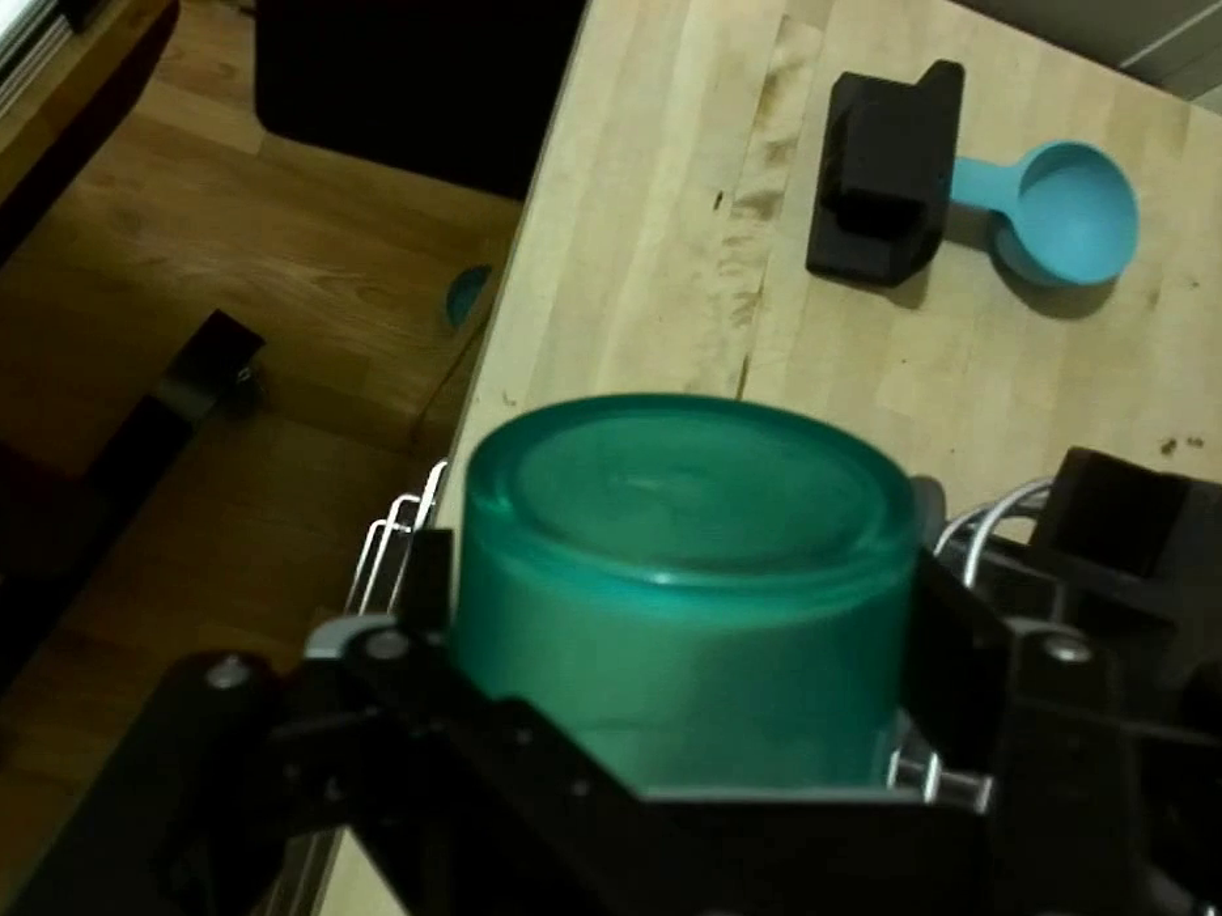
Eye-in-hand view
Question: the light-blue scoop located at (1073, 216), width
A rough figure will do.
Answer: Approx. 8 cm

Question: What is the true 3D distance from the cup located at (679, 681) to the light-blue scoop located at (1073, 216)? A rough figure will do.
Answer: Approx. 46 cm

